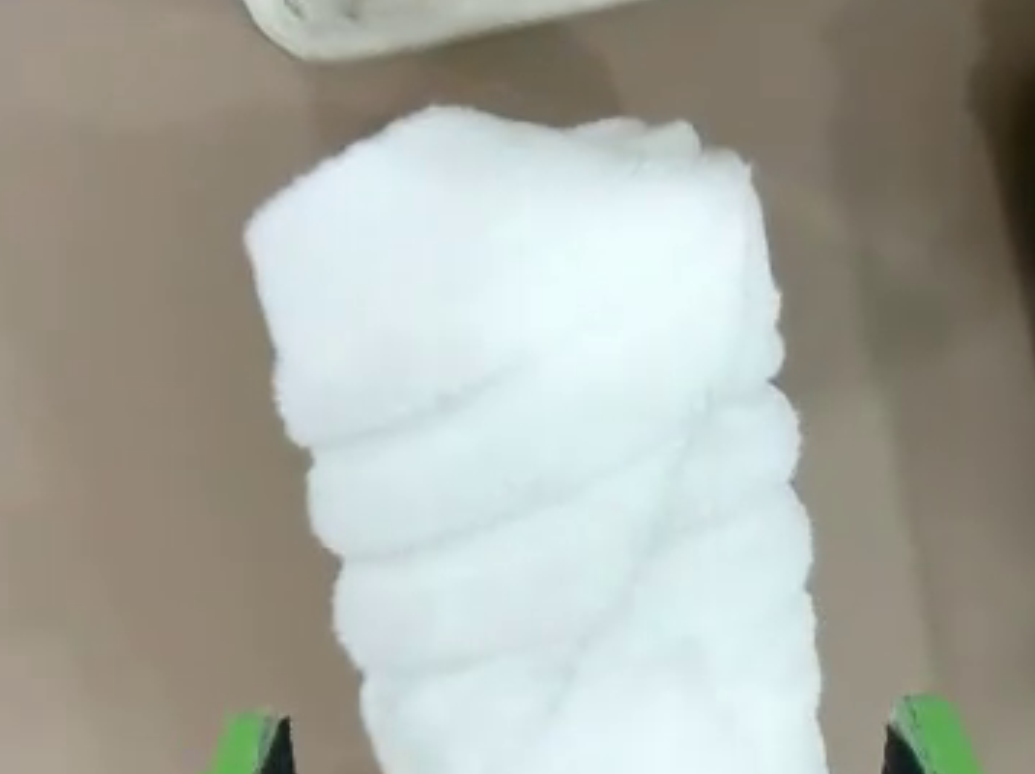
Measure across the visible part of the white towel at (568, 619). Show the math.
Real size: about 7.4 cm
Edges: (354, 662), (806, 572)
Size in pixels = sqrt((806 - 354)^2 + (662 - 572)^2) = 461 px
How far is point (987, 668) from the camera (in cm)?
26.7
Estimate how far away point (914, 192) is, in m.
0.235
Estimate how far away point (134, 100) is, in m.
0.185
